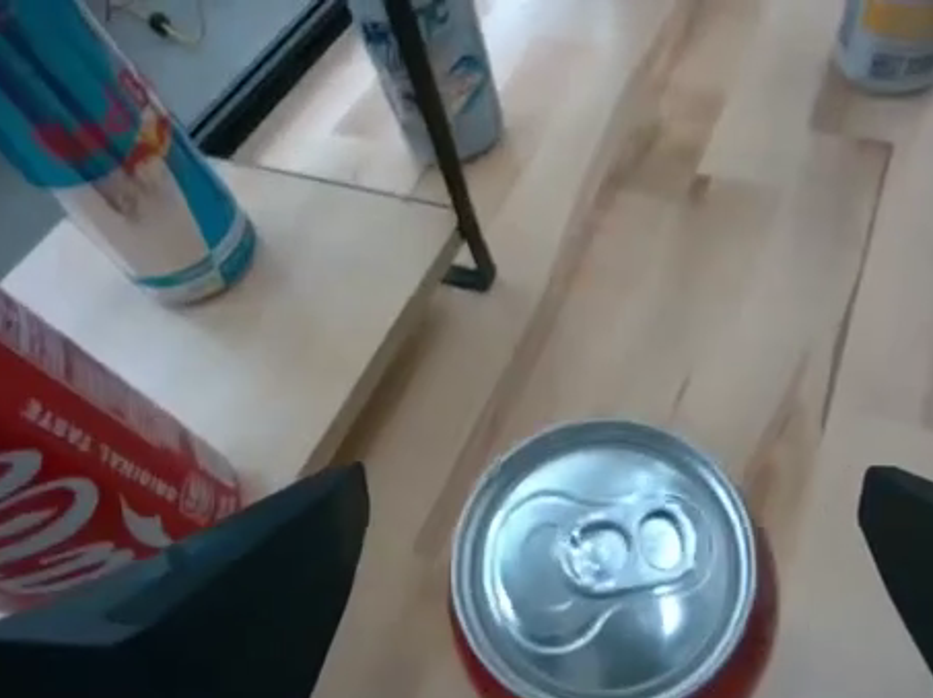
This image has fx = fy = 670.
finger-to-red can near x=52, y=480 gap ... 13 cm
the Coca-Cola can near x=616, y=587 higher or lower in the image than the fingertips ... lower
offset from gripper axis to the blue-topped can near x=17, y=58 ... 16 cm left, 8 cm up
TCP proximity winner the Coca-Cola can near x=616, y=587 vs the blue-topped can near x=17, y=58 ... the Coca-Cola can
